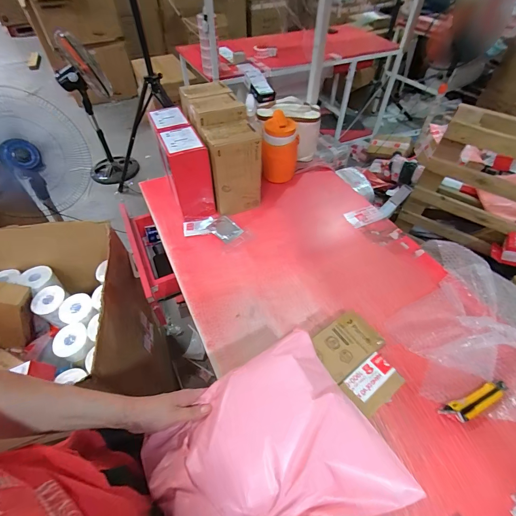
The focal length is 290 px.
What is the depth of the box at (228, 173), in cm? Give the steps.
Opposite edges: (226, 124), (248, 210)
True span across the view ≈ 27.6 cm
Apparent span = √((248 - 226)² + (210 - 124)²) = 89 px
Distance = focal length × true span / apparent span = 290 × 27.6 / 89 = 89.9 cm
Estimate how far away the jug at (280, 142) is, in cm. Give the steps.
Opposite edges: (279, 109), (275, 183)
True span across the view ≈ 26.6 cm
Apparent span = √((279 - 275)² + (183 - 109)²) = 74 px
Distance = focal length × true span / apparent span = 290 × 26.6 / 74 = 104.2 cm
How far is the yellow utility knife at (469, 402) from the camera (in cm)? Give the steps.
Opposite edges: (441, 413), (503, 381)
True span across the view ≈ 14.3 cm
Apparent span = √((503 - 441)² + (413 - 381)²) = 70 px
Distance = focal length × true span / apparent span = 290 × 14.3 / 70 = 59.2 cm
